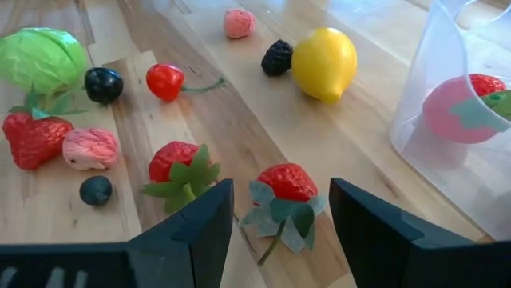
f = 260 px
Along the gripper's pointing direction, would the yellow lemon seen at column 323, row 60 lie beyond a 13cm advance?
No.
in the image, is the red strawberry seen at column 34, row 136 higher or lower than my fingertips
Higher.
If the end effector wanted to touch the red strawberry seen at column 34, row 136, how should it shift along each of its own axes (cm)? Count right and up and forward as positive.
(-13.7, 0.9, 4.0)
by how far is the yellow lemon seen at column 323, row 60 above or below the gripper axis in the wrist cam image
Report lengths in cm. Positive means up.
4.8
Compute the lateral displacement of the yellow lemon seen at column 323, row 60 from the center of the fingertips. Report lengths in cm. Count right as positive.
2.9
